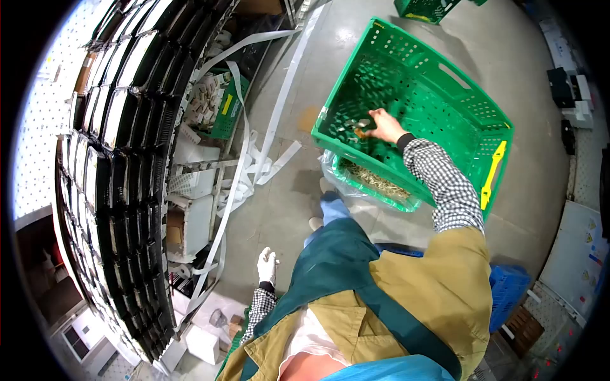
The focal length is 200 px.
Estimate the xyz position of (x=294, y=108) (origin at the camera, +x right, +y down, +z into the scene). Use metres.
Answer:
(-0.143, -0.589, 1.277)

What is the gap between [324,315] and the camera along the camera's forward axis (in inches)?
8.20

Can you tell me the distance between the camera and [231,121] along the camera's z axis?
1067 millimetres

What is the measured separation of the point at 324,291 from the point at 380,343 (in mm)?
144

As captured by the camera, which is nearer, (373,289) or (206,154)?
(373,289)

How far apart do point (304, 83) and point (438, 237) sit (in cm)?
134.3

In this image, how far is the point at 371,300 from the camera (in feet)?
0.75

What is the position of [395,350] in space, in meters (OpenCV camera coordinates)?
(0.076, 0.149, 0.131)

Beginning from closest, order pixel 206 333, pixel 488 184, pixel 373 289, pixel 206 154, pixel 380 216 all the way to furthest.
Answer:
1. pixel 373 289
2. pixel 488 184
3. pixel 206 154
4. pixel 380 216
5. pixel 206 333

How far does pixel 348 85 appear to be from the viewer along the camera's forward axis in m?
0.57

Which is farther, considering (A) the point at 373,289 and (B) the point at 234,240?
(B) the point at 234,240

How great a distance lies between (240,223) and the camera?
1431 millimetres

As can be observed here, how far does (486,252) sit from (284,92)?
140.7 cm

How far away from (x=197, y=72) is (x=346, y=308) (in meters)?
0.81

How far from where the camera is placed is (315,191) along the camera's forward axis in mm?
1348

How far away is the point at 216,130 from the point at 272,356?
3.532 feet

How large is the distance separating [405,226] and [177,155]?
5.253 feet

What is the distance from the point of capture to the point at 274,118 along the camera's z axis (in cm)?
128.3

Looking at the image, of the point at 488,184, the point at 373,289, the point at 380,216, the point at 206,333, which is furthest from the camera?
the point at 206,333

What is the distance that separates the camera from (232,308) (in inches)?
63.57

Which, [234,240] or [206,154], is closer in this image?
[206,154]

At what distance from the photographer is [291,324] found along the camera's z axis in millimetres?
234

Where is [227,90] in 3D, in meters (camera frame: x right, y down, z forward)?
(-0.480, -0.561, 0.894)
